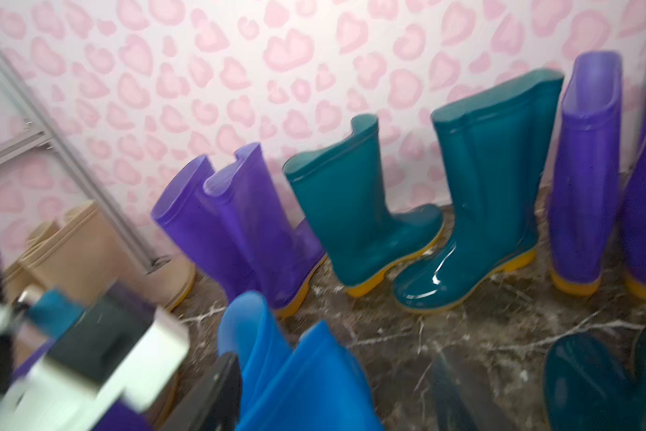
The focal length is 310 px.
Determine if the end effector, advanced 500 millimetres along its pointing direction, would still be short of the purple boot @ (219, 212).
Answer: no
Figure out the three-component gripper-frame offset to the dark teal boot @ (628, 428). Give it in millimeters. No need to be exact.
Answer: right: 249 millimetres, down: 199 millimetres, forward: 92 millimetres
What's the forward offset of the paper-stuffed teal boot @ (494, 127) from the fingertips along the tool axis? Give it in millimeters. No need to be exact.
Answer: ~301 millimetres
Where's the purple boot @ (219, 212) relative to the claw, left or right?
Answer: left
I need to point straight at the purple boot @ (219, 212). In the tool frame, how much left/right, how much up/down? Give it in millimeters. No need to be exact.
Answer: left: 161 millimetres, down: 135 millimetres
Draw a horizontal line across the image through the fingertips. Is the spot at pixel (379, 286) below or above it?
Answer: above
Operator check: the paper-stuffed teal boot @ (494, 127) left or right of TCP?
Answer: right
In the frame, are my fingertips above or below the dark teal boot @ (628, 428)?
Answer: above
